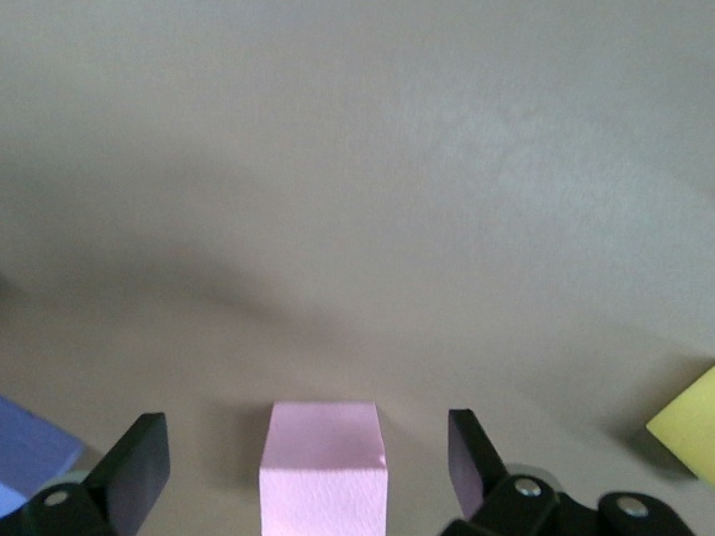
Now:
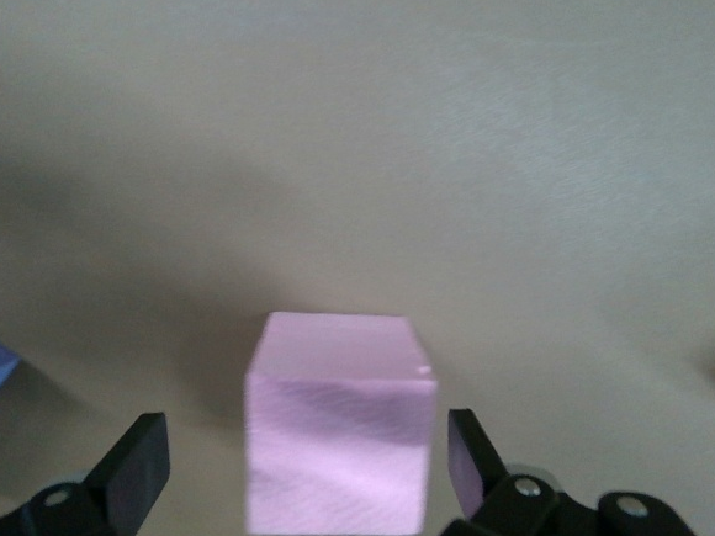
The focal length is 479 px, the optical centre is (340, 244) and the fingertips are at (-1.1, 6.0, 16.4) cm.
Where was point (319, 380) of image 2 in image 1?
[311, 473]
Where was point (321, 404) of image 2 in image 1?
[312, 495]
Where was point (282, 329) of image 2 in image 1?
[283, 421]
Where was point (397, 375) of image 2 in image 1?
[366, 465]
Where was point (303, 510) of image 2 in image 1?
out of view
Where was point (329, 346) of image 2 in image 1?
[318, 439]
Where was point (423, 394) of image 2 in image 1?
[383, 481]
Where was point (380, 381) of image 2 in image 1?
[354, 472]
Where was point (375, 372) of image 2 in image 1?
[349, 465]
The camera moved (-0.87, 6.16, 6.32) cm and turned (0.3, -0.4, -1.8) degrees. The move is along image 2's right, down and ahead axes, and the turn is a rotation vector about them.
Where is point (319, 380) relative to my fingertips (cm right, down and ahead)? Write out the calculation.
In image 1: (311, 473)
Lens distortion: small
With the camera's turn undone = (311, 473) rotated by (-0.3, 0.4, 1.8) degrees = (307, 475)
Parallax in y = 475 − 380 = 95 px
Pixels from centre = 475 − 244 = 231 px
Depth = (focal length × move down − pixels from centre × move ahead) ÷ parallax = (479 × 6.16 − 231 × 6.32) ÷ 95 = (2950.64 − 1459.92) ÷ 95 = 1490.72 ÷ 95 = 15.7 cm
Right of the camera = (x − centre x) × depth ÷ focal length = (319 − 340) × 15.7 ÷ 479 = -0.7 cm
Down from the camera = (y − centre y) × depth ÷ focal length = (380 − 244) × 15.7 ÷ 479 = 4.5 cm
Offset = (right, down, depth) − fingertips = (-0.7, 4.5, 15.7) − (-1.1, 6.0, 16.4) = (0.4, -1.5, -0.7) cm
Would closing now pinch that exact spot? maybe
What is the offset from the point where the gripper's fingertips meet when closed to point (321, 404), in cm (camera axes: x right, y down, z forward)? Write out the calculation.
In image 1: (312, 495)
Lens distortion: small
With the camera's turn undone = (312, 495) rotated by (-0.3, 0.4, 1.8) degrees = (307, 497)
Parallax in y = 497 − 404 = 93 px
Pixels from centre = 497 − 244 = 253 px
Depth = (focal length × move down − pixels from centre × move ahead) ÷ parallax = (479 × 6.16 − 253 × 6.32) ÷ 93 = (2950.64 − 1598.96) ÷ 93 = 1351.68 ÷ 93 = 14.5 cm
Right of the camera = (x − centre x) × depth ÷ focal length = (321 − 340) × 14.5 ÷ 479 = -0.6 cm
Down from the camera = (y − centre y) × depth ÷ focal length = (404 − 244) × 14.5 ÷ 479 = 4.8 cm
Offset = (right, down, depth) − fingertips = (-0.6, 4.8, 14.5) − (-1.1, 6.0, 16.4) = (0.5, -1.2, -1.9) cm
Would closing now pinch that exact spot? maybe
